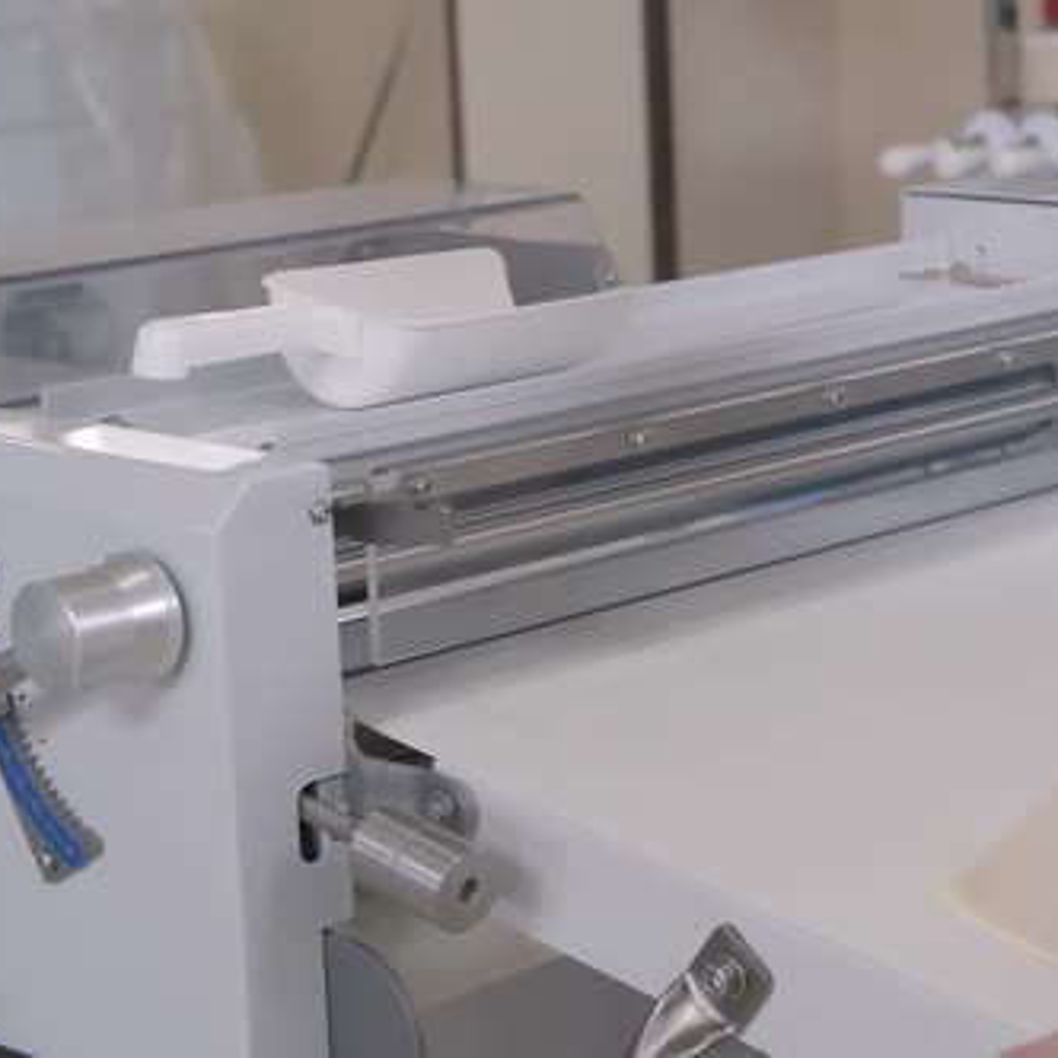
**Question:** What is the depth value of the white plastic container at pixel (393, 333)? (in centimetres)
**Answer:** ~201.4cm

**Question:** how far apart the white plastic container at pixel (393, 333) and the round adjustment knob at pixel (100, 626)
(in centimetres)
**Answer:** ~24.5cm

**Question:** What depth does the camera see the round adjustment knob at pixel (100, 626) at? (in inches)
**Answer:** ~73.3in

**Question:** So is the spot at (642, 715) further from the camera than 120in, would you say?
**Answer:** no

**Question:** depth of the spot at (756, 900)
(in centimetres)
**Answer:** ~179.9cm

